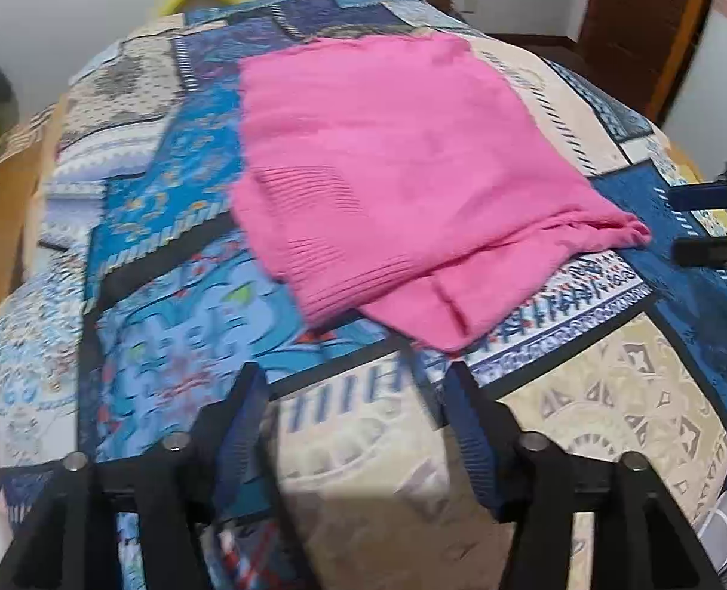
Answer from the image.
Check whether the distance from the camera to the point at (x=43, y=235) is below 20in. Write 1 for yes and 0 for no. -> 1
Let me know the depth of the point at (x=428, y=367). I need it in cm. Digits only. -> 13.8
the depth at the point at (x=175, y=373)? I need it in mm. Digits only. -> 154
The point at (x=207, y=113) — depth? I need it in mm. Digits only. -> 307
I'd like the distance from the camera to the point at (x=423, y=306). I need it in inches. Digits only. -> 6.1
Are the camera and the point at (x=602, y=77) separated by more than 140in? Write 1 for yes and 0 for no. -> 0
